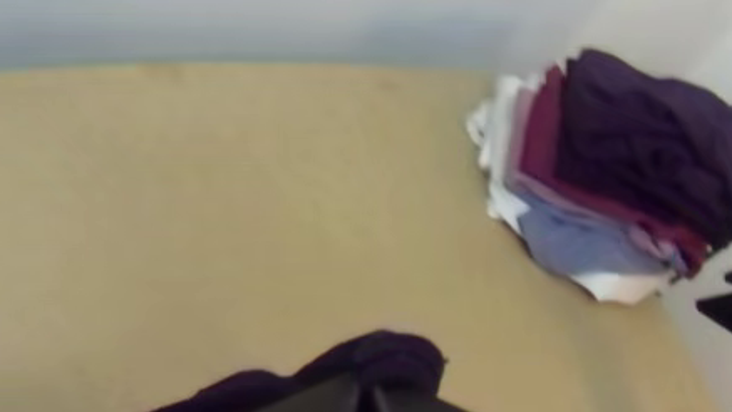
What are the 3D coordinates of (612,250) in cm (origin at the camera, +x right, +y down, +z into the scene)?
(31.0, 5.3, 68.0)

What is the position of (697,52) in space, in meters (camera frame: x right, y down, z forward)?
(1.042, -0.497, 1.567)

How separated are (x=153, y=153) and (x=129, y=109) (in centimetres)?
5.8

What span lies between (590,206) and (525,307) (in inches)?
5.72

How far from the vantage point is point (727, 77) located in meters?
1.55

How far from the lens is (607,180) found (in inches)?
24.90

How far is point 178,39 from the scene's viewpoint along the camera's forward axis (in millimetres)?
629

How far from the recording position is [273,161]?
582mm

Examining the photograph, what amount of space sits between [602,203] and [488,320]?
20.4 cm

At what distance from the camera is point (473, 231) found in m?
0.67

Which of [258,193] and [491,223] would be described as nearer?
[258,193]

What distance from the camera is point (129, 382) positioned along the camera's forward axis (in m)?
0.38

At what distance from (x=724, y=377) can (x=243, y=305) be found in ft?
4.94

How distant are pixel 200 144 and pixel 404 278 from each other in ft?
0.79

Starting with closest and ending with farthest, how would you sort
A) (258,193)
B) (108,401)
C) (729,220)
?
1. (108,401)
2. (258,193)
3. (729,220)

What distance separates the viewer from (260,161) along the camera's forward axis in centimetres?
57.4

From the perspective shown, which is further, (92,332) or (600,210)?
(600,210)

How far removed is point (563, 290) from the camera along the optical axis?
69.7 cm

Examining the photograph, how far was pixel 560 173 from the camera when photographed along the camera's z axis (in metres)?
0.65

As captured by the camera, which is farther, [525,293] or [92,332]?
[525,293]

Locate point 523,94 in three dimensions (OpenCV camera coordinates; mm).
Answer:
(202, -145, 718)

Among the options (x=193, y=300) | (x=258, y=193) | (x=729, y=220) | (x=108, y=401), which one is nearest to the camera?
(x=108, y=401)

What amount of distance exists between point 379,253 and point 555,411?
254 mm
